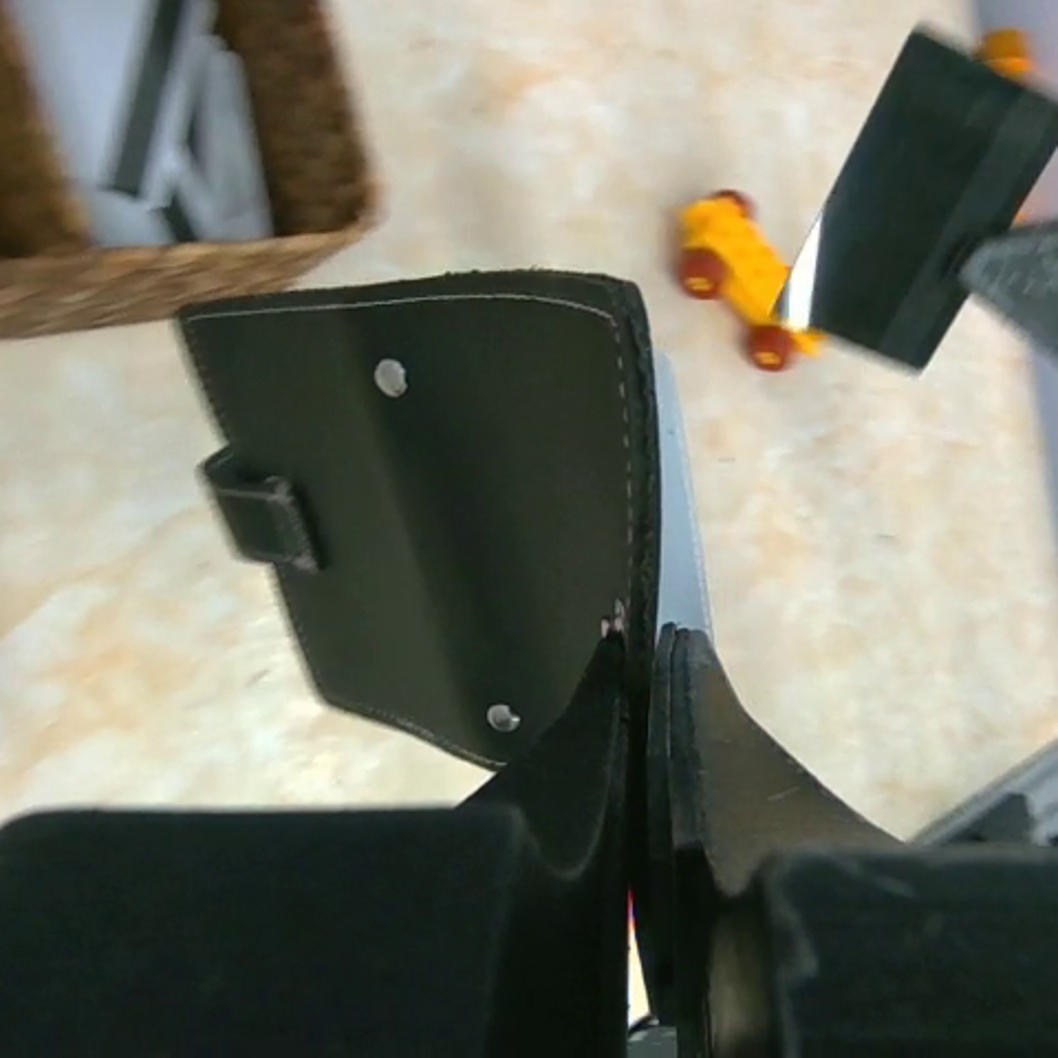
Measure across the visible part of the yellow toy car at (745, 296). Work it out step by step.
True span ≈ 10.5 cm
Edges: (692, 205), (786, 365)
Apparent span = √((786 - 692)² + (365 - 205)²) = 186 px
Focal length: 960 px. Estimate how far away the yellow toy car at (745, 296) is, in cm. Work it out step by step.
Depth = focal length × true span / apparent span = 960 × 10.5 / 186 = 54.2 cm
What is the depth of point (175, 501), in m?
0.332
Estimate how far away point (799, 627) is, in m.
0.568
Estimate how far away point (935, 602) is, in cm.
67.9
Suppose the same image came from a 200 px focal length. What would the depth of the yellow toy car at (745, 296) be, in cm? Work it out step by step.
Depth = focal length × true span / apparent span = 200 × 10.5 / 186 = 11.3 cm
